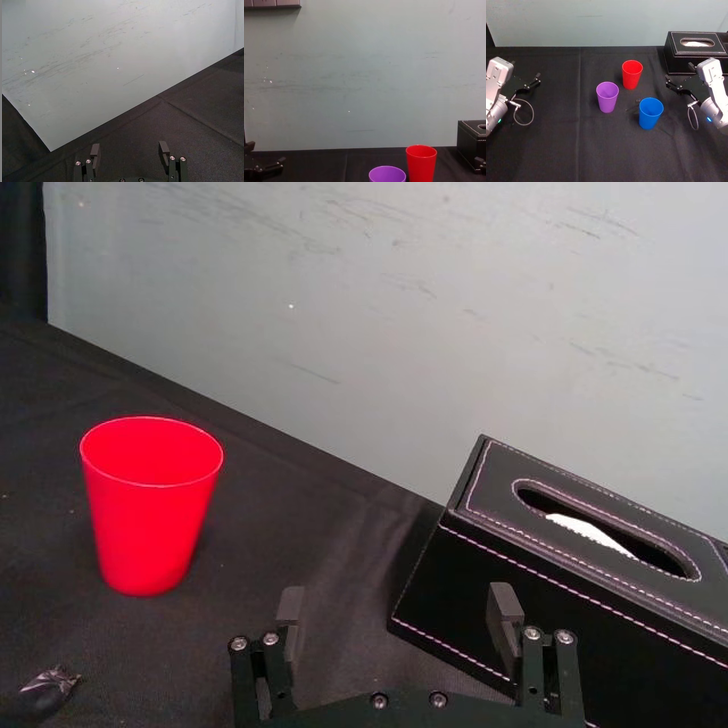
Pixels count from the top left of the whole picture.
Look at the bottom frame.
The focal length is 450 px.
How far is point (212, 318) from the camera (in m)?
0.737
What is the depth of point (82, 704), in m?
0.189
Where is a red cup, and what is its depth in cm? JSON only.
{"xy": [151, 502], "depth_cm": 20.0}
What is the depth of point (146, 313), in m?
0.771
